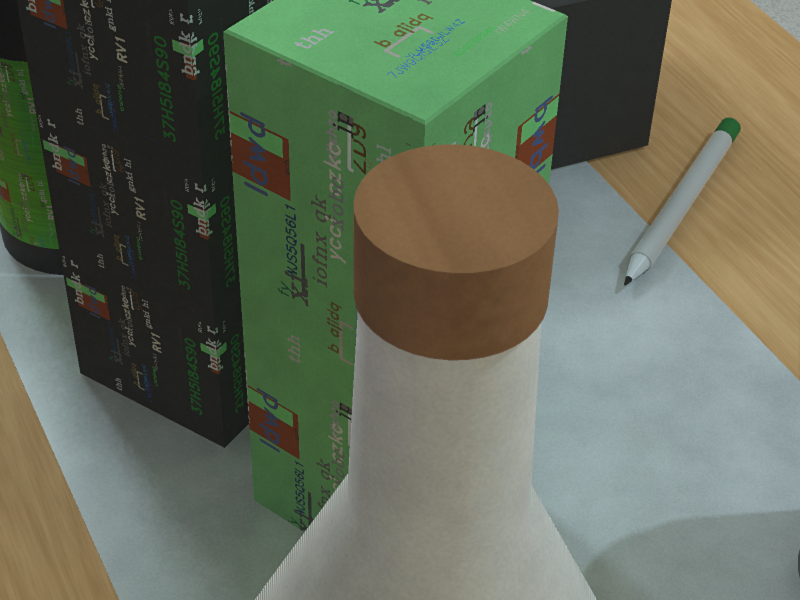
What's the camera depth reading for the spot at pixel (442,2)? about 44.2 cm
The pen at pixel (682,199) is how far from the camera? about 69.2 cm
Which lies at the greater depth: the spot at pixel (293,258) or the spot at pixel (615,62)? the spot at pixel (615,62)
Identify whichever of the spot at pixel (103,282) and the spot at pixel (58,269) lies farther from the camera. the spot at pixel (58,269)
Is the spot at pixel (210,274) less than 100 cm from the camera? yes
